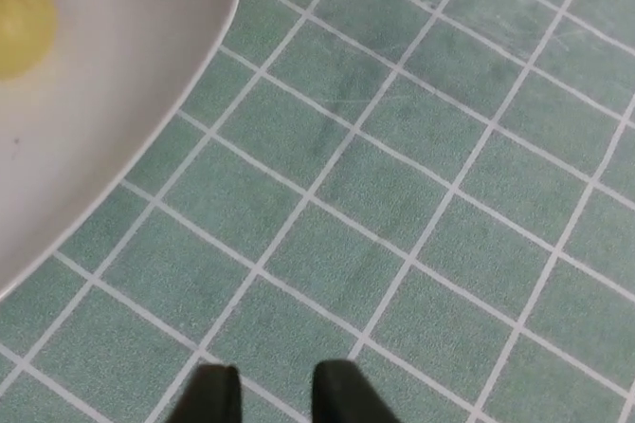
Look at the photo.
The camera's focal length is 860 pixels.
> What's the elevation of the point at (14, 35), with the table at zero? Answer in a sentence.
Its height is 40 millimetres.
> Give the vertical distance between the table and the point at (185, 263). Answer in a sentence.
Its height is 0 millimetres.
